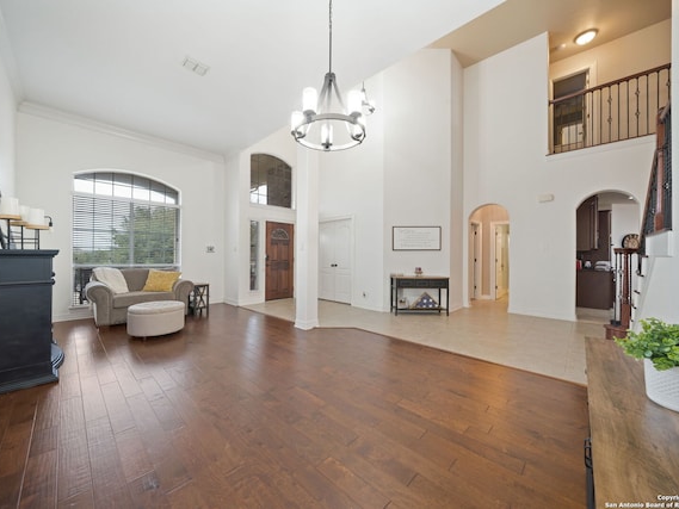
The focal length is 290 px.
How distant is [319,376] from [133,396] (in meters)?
1.50

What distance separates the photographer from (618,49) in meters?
5.86

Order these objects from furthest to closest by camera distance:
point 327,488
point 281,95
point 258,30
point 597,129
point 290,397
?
point 597,129
point 281,95
point 258,30
point 290,397
point 327,488

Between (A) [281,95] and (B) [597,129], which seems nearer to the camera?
(A) [281,95]

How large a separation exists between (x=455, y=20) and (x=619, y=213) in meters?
6.94

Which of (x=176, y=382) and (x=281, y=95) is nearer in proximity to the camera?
(x=176, y=382)

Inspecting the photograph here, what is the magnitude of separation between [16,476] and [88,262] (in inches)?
172

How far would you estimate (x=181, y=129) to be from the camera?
488cm

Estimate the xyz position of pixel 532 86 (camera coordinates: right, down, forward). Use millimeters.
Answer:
(3615, -3170, 5566)

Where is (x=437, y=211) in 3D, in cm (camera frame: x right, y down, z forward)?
(194, -87, 585)

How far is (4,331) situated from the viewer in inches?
84.1

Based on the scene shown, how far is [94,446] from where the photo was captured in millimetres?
1573

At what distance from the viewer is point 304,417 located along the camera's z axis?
1938 millimetres

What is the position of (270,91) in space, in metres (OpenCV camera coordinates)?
(-0.93, -2.16, 3.72)

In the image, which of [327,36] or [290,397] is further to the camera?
[327,36]

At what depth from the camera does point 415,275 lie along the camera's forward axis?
5686 millimetres

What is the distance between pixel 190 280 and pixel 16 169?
2887mm

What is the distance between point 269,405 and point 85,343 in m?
2.89

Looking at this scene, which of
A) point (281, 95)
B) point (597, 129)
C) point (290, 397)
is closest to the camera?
point (290, 397)

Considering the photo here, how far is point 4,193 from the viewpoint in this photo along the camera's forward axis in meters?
3.20

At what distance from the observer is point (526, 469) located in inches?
60.7

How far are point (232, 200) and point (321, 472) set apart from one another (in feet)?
18.6

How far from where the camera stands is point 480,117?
6136mm
